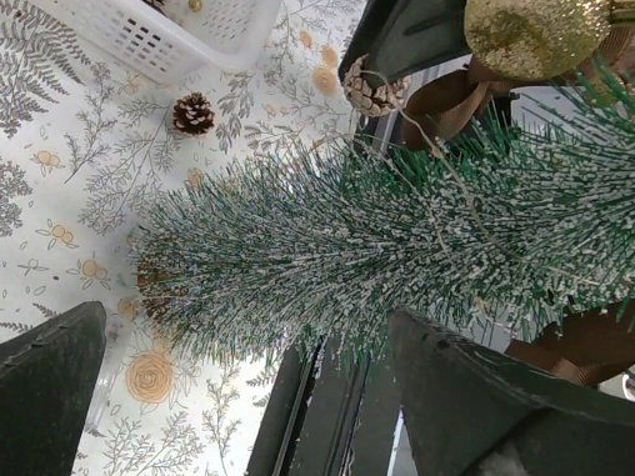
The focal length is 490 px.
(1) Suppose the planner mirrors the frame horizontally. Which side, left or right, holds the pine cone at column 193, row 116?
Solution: right
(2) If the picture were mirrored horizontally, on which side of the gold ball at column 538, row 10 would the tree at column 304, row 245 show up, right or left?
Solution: right
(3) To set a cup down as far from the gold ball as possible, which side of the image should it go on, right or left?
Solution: left
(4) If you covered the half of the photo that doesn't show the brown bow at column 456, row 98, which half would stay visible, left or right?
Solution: right
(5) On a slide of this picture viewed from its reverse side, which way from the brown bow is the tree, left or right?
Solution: right
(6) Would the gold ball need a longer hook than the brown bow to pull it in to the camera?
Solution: no
